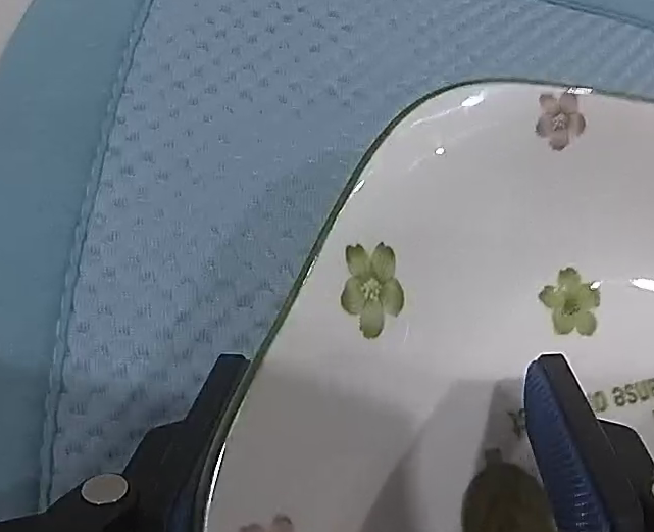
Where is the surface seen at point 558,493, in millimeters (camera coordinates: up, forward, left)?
(-38, 93, -37)

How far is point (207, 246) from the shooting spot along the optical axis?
13.4 cm

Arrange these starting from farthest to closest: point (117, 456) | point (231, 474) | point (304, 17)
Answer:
1. point (304, 17)
2. point (117, 456)
3. point (231, 474)

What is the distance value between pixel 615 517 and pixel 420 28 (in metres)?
0.146

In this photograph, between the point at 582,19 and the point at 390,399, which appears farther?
the point at 582,19

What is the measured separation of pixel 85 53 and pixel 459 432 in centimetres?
12.9

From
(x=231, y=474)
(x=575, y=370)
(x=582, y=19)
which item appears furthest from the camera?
(x=582, y=19)

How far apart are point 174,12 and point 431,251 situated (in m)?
0.097

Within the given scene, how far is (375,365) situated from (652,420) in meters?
0.075

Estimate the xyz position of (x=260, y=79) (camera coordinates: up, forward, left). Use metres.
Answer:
(0.047, 0.155, 0.018)

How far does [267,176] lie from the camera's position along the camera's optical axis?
14.4 centimetres

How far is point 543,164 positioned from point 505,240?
0.071 ft

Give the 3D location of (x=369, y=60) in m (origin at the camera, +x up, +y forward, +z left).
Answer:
(0.056, 0.164, -0.011)

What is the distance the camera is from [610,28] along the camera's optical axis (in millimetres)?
195

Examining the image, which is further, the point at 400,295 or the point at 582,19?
the point at 582,19

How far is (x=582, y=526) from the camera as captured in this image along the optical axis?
8.0cm

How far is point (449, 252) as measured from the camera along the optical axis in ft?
0.424

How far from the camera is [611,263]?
0.147 m

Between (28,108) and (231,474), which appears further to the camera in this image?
(28,108)

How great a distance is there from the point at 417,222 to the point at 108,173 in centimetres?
7.0

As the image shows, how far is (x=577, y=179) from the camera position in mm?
144

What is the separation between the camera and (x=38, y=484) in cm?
10.7

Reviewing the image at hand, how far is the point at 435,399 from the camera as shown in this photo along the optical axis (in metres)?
0.124
